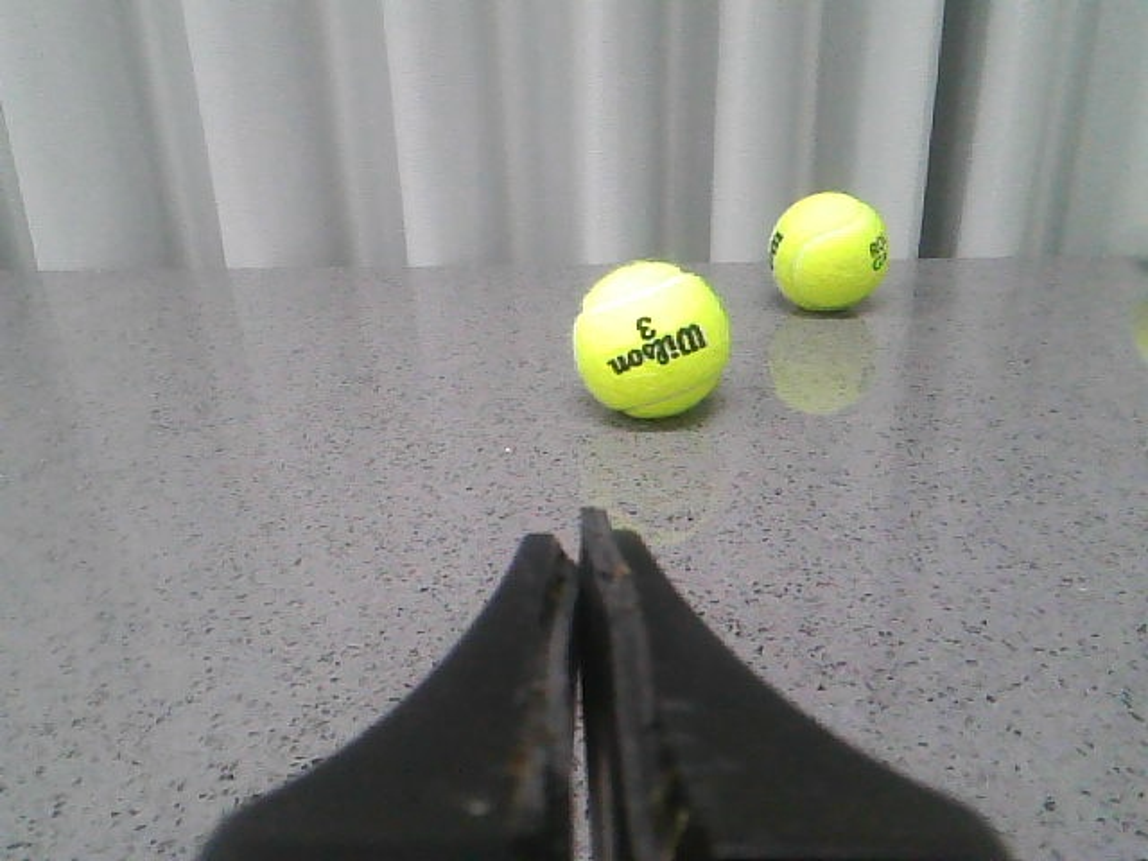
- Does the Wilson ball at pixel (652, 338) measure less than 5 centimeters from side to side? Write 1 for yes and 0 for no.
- 0
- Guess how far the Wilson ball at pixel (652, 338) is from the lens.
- 37.4 centimeters
